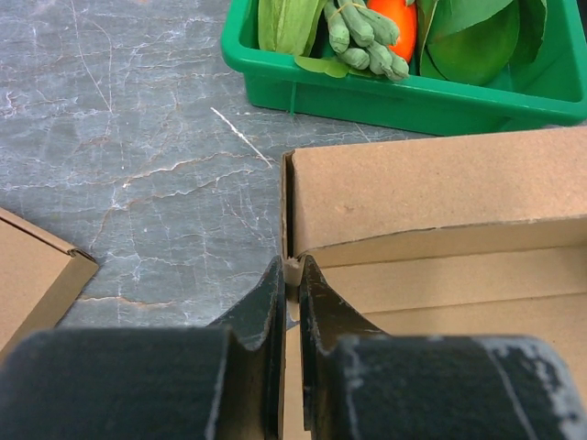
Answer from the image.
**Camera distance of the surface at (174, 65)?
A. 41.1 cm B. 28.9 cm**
B.

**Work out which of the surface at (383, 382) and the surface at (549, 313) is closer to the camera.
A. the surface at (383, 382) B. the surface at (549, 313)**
A.

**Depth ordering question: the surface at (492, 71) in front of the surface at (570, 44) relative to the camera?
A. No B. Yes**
A.

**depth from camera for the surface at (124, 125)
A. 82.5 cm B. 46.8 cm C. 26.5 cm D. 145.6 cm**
C.

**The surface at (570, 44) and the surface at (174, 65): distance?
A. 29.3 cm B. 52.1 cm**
A.

